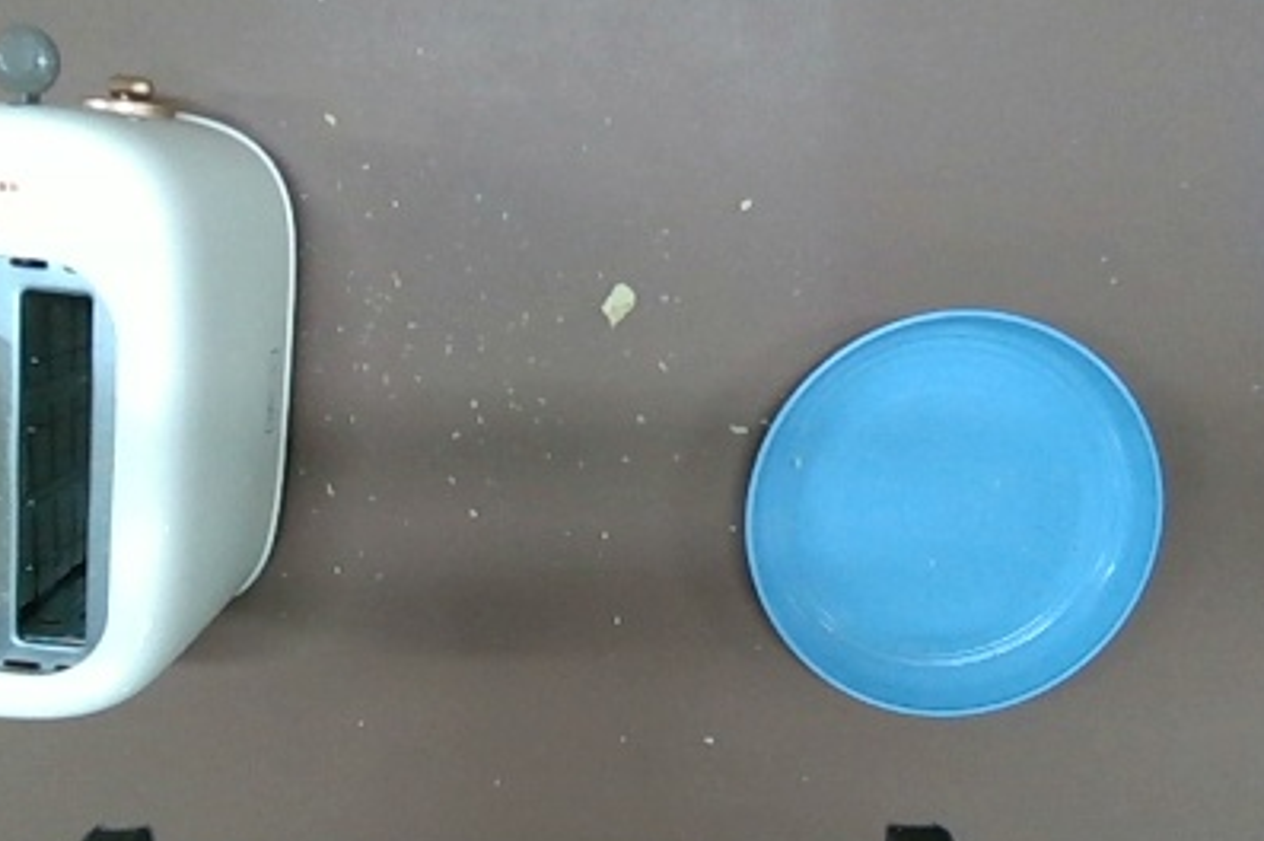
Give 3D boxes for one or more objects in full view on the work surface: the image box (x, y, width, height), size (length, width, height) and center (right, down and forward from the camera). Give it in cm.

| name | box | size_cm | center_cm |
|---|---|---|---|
| blue plate | [745, 309, 417, 408] | [19.4, 18.9, 1.7] | [15.4, 4.6, 60.0] |

